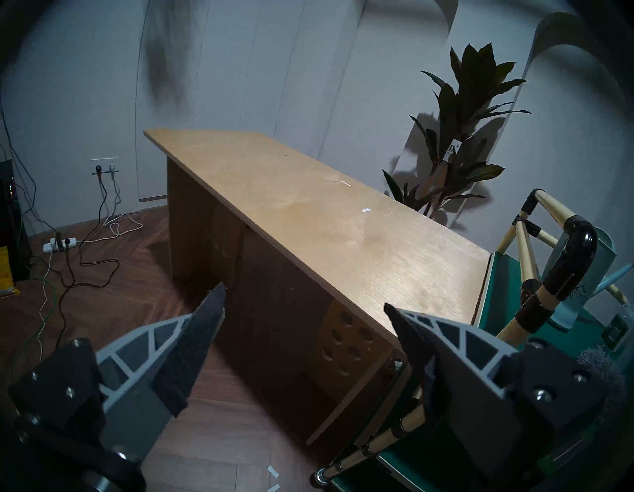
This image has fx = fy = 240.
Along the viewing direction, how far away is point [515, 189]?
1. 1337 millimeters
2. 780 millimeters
1.
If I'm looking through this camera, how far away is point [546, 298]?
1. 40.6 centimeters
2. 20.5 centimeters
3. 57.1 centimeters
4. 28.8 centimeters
2.
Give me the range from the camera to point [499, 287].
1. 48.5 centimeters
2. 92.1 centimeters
1.
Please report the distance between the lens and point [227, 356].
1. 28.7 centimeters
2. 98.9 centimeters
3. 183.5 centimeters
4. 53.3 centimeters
2.
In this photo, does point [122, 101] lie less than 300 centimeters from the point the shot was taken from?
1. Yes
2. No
1.
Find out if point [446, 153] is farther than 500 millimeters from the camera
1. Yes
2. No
1.
